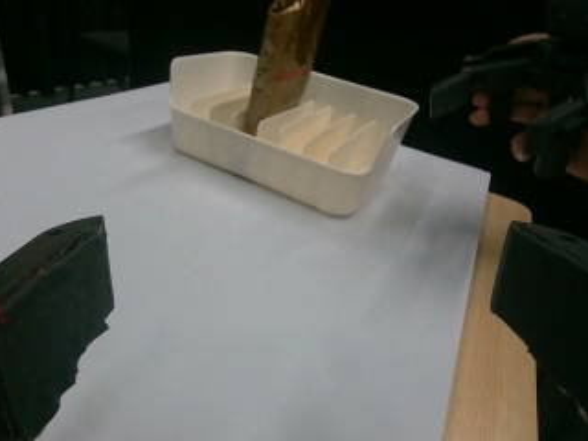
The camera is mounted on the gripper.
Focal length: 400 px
**Question:** From the camera, how far is the point at (228, 350) in centimeters? Format: JSON
**Answer:** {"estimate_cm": 22.6}

**Question:** how far apart the point at (339, 386) and the point at (45, 48)
In centimeters, please. Format: JSON
**Answer:** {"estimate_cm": 252.7}

**Question:** What distance separates the point at (223, 140) from the point at (373, 248) in centimeters? Format: JSON
**Answer:** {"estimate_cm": 17.4}

**Question:** Say the depth of the point at (223, 140). In centimeters, please. Format: JSON
**Answer:** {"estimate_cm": 38.3}

